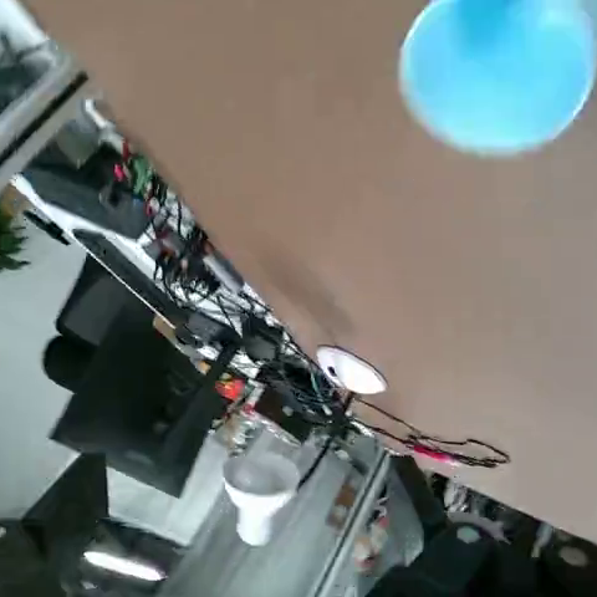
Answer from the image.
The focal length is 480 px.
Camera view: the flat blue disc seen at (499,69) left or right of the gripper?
right
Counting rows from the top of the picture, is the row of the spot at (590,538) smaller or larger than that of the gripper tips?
larger
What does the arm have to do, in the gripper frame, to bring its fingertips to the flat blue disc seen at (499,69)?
right: 4.4 inches, up: 6.0 inches, forward: 3.6 inches
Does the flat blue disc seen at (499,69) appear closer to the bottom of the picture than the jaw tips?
no
